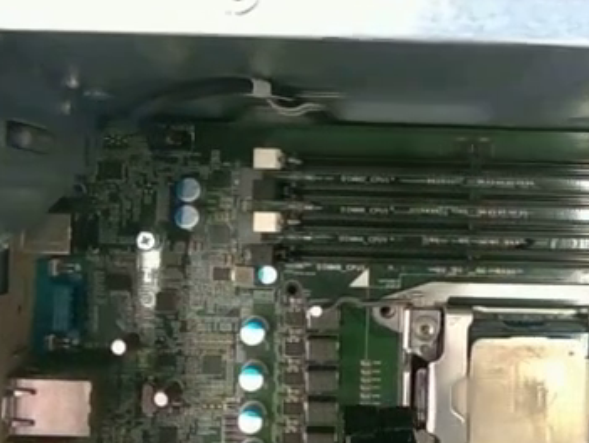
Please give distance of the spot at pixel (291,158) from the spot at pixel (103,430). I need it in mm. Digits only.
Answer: 111
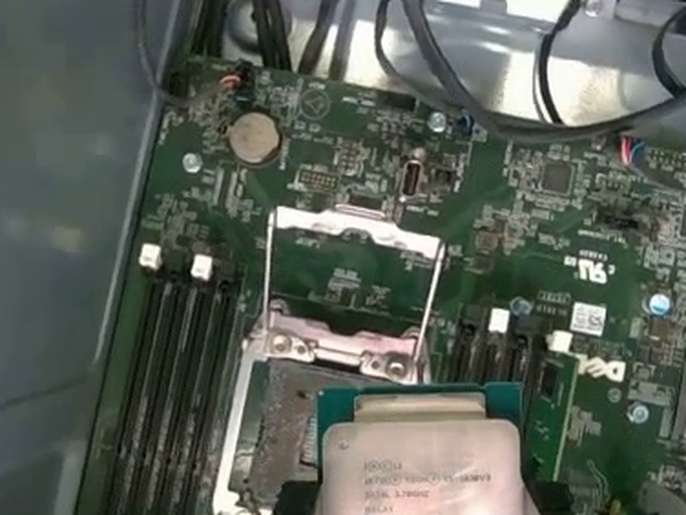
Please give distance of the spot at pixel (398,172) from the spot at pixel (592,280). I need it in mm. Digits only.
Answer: 89
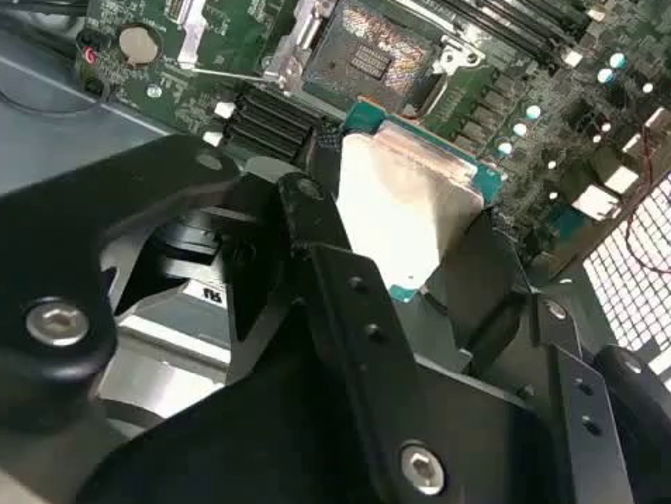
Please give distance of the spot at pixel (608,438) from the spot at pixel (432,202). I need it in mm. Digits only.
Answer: 78
